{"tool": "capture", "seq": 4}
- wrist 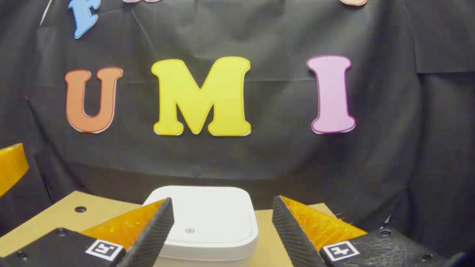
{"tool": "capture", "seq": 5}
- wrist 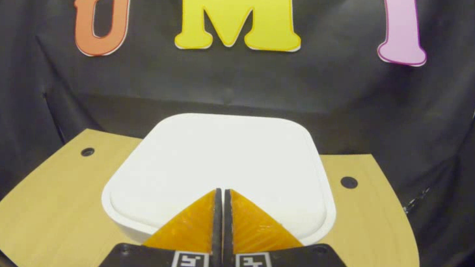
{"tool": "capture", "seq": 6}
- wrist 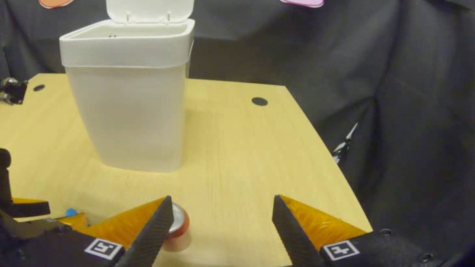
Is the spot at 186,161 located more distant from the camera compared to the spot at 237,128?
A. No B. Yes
A

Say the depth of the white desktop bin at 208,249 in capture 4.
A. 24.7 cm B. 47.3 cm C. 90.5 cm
A

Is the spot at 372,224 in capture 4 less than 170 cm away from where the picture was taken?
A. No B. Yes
B

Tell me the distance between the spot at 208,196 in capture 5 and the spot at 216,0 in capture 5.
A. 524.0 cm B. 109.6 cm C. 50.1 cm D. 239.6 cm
C

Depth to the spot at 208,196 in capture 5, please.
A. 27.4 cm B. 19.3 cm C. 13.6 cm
C

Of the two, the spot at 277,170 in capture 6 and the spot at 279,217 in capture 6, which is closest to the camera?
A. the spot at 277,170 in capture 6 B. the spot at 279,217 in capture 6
B

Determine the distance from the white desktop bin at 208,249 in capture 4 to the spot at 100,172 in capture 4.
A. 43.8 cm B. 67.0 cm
B

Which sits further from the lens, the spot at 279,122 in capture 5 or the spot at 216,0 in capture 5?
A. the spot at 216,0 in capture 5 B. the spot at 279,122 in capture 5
A

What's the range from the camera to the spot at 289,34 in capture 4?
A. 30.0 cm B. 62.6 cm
B

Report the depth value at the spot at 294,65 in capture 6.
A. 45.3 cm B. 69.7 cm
B

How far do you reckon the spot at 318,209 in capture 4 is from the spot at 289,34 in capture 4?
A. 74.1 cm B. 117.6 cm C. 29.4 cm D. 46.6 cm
A

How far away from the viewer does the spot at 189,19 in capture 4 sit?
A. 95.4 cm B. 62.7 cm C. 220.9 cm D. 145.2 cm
B

